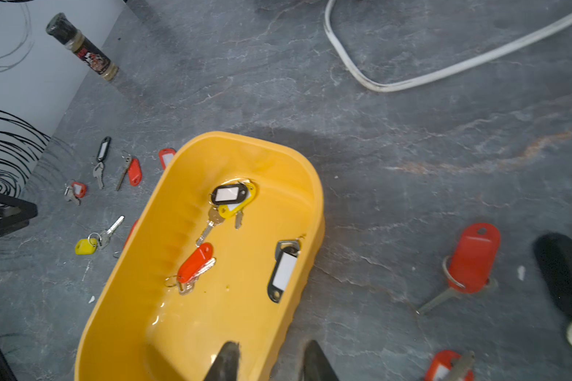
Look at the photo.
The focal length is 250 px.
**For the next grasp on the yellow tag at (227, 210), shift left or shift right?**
Left

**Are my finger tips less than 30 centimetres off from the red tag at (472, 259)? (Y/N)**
Y

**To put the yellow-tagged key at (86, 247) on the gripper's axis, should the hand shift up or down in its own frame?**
Down

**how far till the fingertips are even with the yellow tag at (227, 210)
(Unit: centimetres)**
17.6 centimetres

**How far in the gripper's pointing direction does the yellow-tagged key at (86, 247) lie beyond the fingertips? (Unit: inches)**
9.1 inches

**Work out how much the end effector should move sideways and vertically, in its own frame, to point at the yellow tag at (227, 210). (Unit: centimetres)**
Left: 4.9 centimetres; down: 3.5 centimetres

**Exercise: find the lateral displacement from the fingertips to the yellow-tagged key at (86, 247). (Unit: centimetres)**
Left: 27.2 centimetres

